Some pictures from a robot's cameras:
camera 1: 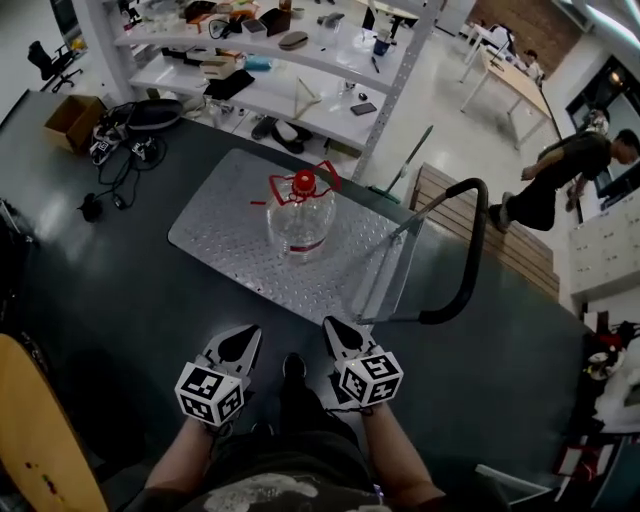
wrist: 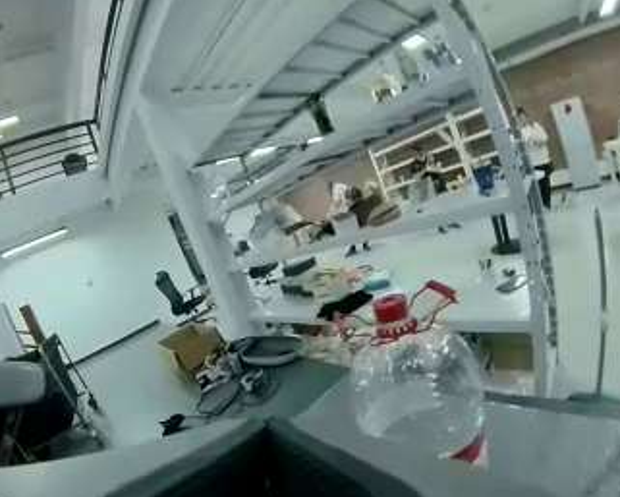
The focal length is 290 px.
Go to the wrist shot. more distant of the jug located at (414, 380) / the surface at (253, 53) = surface at (253, 53)
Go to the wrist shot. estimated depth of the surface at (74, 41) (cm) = 326
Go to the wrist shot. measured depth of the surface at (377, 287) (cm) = 174
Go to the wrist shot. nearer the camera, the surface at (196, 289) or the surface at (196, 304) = surface at (196, 304)
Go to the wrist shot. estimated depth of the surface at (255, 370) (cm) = 185
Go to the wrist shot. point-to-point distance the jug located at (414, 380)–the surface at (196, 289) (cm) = 594
